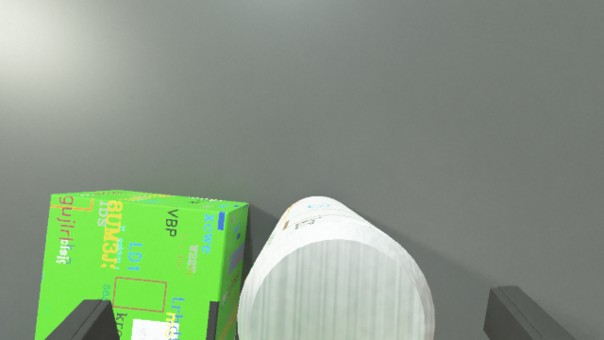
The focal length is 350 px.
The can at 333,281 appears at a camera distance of 9 cm.
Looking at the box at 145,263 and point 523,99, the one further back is point 523,99.
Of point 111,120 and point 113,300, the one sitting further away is point 111,120.
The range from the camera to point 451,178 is 22 cm.
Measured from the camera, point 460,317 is 22 cm away.
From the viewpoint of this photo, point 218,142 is 23 cm away.
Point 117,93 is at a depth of 23 cm.
